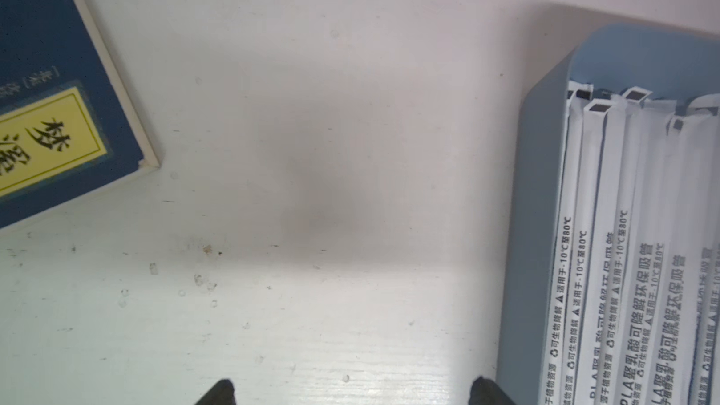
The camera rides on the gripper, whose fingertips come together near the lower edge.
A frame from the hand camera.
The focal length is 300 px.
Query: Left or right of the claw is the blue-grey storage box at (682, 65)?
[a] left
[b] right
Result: b
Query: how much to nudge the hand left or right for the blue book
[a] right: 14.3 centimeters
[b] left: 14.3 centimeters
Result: b
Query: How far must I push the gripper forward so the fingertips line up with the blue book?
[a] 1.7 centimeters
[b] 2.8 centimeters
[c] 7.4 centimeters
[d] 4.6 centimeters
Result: c
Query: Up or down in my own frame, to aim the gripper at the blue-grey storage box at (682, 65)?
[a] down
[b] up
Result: b
